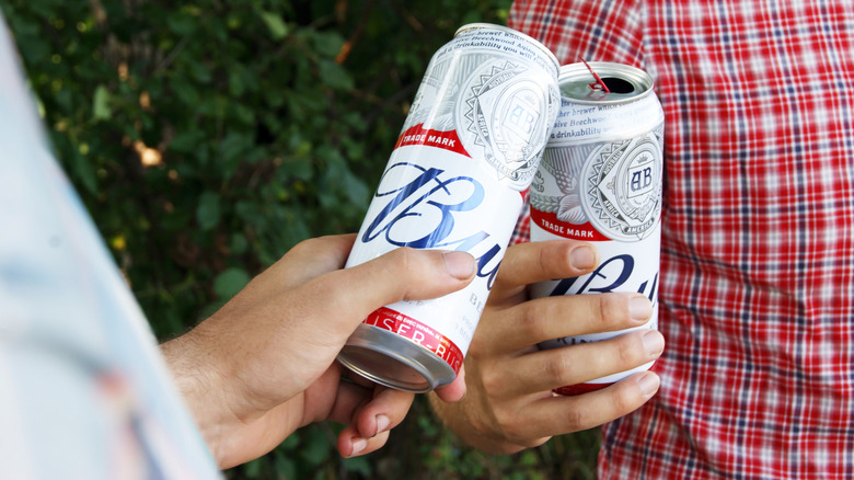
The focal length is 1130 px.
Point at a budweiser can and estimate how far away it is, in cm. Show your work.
Location: (453, 195)
Edges: (391, 386), (509, 31)
Size in pixels = sqrt((509 - 391)**2 + (386 - 31)**2) = 374 px
True size ~ 16.3 cm
Distance = focal length * true size / size in pixels = 1130 * 16.3 / 374 = 49.2 cm
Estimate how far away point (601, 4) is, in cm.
62.6
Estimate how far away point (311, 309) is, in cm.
47.5
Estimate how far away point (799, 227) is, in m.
0.61
